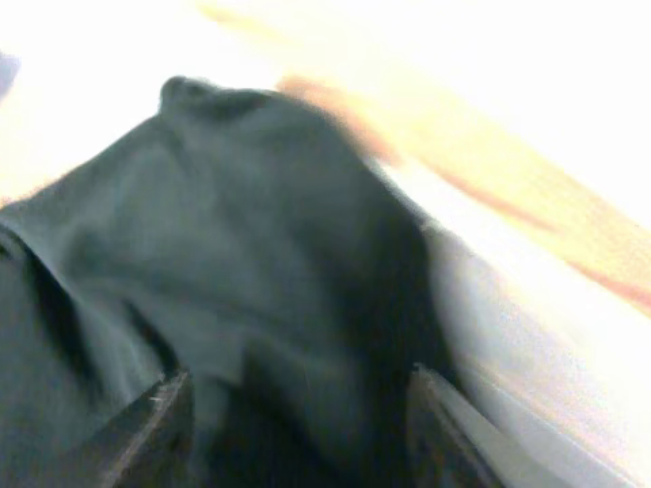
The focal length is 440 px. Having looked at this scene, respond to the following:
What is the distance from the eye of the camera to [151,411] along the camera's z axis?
71 millimetres

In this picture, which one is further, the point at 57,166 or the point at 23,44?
the point at 23,44

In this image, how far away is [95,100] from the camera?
0.265m

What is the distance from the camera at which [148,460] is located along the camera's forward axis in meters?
0.068

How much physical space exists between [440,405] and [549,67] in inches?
10.78

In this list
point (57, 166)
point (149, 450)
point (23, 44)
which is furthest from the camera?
point (23, 44)

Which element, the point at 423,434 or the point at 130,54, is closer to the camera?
the point at 423,434

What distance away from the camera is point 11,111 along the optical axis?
24.8 centimetres

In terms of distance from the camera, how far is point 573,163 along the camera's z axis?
0.999ft

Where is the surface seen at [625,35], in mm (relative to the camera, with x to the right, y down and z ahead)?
(165, -115, 250)

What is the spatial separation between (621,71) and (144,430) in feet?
1.007

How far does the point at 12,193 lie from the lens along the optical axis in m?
0.227

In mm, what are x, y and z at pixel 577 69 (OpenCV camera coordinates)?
(153, -106, 274)

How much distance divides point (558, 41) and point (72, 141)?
0.295 m

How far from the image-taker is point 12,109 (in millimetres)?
250

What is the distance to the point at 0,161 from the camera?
0.233 m

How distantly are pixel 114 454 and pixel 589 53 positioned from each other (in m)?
0.310

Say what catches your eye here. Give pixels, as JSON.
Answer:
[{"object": "black garment", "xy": [221, 244]}]
